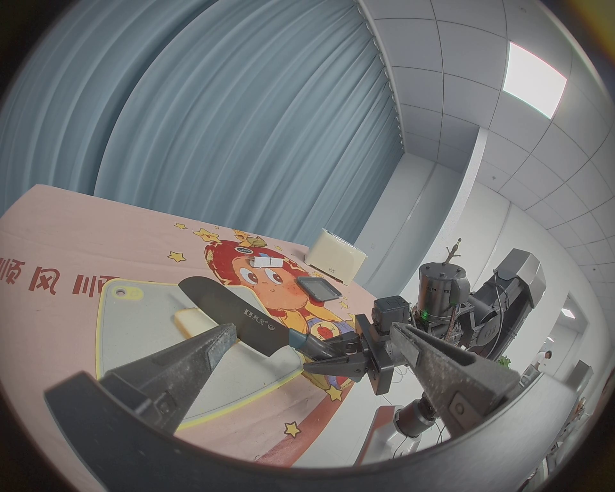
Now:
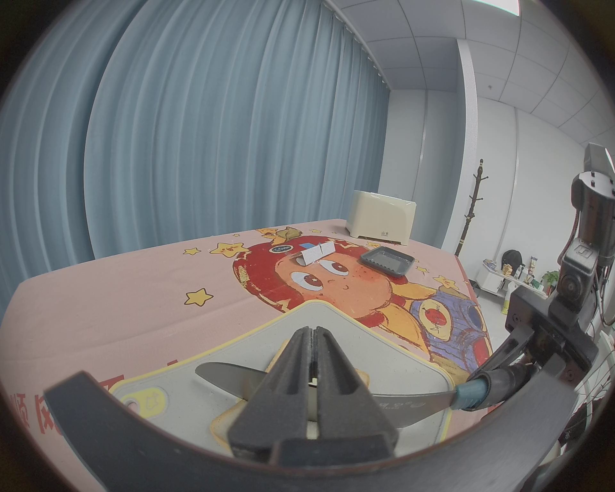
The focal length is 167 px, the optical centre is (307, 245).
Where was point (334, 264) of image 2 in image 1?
[275, 275]
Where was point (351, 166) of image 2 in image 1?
[341, 205]
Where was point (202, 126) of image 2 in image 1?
[228, 126]
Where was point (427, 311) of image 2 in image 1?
[320, 327]
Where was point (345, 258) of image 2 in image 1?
[286, 274]
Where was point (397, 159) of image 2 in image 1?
[385, 214]
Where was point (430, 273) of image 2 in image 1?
[349, 310]
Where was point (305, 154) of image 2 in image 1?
[304, 181]
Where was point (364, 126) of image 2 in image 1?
[367, 175]
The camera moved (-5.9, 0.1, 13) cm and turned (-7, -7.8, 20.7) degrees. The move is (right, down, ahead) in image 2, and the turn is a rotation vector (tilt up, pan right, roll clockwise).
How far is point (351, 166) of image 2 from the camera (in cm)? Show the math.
Match in image 1: (341, 205)
Lens distortion: too large to triangulate
Estimated depth ≈ 176.3 cm
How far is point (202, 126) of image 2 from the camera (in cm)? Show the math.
Match in image 1: (228, 126)
Lens distortion: too large to triangulate
Estimated depth ≈ 64.0 cm
